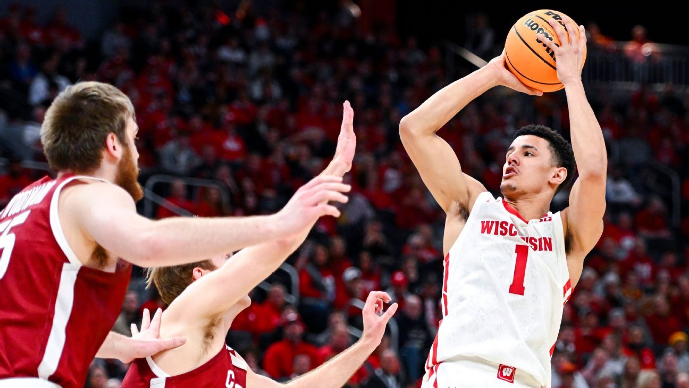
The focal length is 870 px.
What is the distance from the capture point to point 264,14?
20.8m

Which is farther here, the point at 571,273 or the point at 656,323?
the point at 656,323

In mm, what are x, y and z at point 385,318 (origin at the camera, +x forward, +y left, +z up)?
(4574, -213, -651)

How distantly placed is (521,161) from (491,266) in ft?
2.30

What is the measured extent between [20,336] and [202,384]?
3.38 ft

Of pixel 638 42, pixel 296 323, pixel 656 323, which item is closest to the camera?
pixel 296 323

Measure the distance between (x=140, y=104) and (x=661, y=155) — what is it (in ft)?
38.1

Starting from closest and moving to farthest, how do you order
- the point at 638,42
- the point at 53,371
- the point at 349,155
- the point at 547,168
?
1. the point at 53,371
2. the point at 349,155
3. the point at 547,168
4. the point at 638,42

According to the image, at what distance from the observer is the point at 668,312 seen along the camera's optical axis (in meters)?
14.2

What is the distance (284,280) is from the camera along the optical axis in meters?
12.4

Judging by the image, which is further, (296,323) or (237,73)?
(237,73)

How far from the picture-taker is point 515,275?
428 centimetres

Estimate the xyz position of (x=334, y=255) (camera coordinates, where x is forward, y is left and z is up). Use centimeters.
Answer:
(1294, 15, -90)

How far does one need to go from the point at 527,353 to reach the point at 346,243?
9.79 m

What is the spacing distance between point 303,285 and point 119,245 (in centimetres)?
935

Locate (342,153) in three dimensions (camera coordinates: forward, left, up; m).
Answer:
(3.92, 0.01, 0.18)

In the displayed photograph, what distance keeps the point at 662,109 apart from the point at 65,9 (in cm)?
1381

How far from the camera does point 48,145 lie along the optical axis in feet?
10.8

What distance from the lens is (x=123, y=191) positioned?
320 cm

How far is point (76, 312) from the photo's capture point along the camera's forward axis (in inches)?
124

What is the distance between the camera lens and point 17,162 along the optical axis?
458 inches

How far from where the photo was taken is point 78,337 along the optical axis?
3174 millimetres

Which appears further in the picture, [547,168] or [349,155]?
[547,168]
